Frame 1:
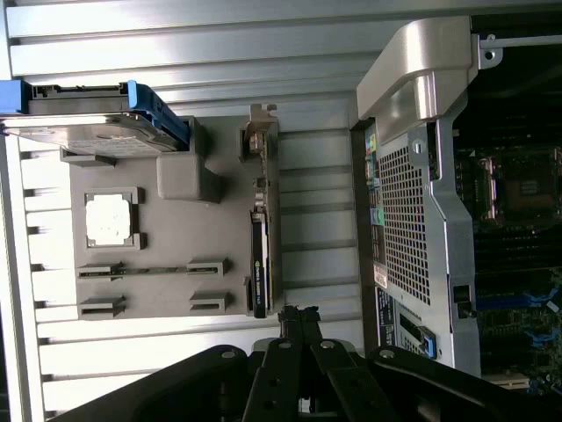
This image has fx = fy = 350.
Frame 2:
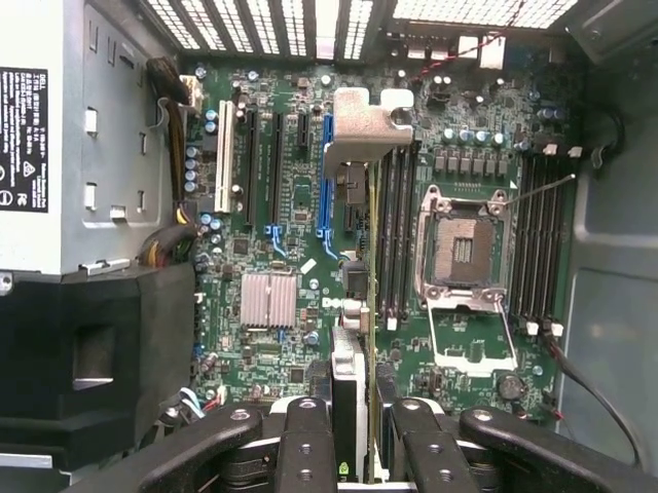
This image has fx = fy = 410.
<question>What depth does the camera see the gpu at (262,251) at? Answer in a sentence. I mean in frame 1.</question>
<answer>The z-distance from the camera to the gpu at (262,251) is 28.8 cm.</answer>
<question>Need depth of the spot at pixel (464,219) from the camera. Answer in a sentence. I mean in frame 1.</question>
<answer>Measured from the camera, the spot at pixel (464,219) is 20.2 cm away.</answer>
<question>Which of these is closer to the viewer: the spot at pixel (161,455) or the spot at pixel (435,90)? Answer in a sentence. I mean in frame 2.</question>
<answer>In the depth comparison of the spot at pixel (161,455) and the spot at pixel (435,90), the closer one is the spot at pixel (161,455).</answer>
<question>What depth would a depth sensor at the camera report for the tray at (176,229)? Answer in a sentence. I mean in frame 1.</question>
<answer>The tray at (176,229) appears at a camera distance of 36.2 cm.</answer>
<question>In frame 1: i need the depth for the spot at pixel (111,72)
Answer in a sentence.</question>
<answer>The distance from the camera to the spot at pixel (111,72) is 36.6 cm.</answer>
